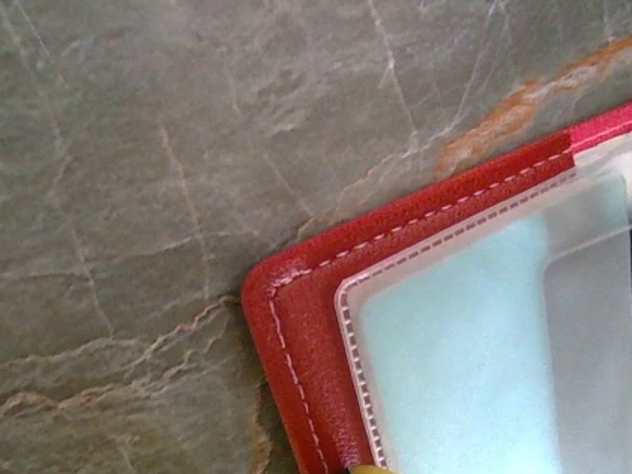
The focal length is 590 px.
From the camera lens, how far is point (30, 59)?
0.063 metres

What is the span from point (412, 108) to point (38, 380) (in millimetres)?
62

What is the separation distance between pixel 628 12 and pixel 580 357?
0.186ft

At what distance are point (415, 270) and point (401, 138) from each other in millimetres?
19

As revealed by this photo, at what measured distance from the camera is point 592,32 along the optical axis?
96 mm

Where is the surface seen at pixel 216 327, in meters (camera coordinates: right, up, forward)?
(-0.014, -0.013, 0.081)

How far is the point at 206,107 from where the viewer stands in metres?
0.072

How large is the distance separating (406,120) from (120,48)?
3.9cm

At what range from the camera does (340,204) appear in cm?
8.4

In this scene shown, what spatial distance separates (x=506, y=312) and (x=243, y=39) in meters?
0.057

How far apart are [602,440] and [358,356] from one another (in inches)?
2.38

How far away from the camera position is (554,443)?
0.108m

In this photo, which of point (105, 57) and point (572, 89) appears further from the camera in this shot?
point (572, 89)

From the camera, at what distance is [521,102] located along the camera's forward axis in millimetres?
93

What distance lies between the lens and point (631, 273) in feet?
0.345

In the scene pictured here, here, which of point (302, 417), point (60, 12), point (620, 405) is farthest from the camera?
point (620, 405)

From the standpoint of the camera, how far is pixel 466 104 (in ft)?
0.291

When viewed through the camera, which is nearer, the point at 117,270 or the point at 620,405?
the point at 117,270

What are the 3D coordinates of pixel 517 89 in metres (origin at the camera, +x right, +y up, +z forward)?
(0.030, 0.022, 0.092)

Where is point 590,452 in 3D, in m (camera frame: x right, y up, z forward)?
(0.053, -0.041, 0.113)

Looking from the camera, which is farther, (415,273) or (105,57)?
(415,273)

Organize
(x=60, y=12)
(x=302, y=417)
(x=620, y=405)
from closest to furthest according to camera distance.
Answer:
1. (x=60, y=12)
2. (x=302, y=417)
3. (x=620, y=405)

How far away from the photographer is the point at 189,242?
7.6cm
